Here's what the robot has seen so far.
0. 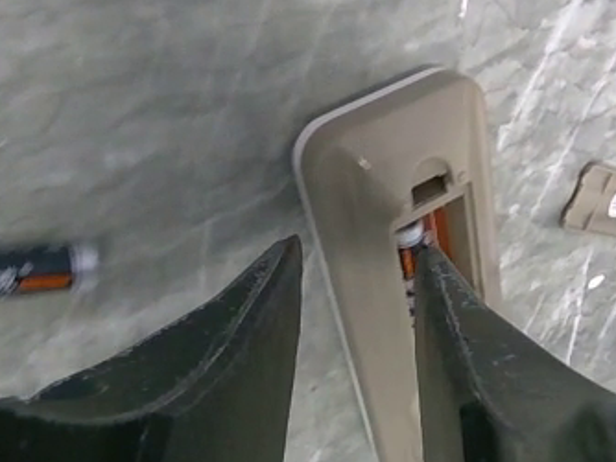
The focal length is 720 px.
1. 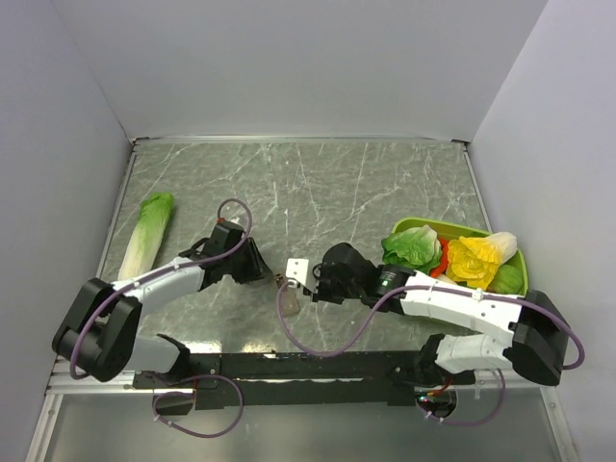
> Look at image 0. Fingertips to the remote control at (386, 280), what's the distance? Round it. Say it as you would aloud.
Three centimetres
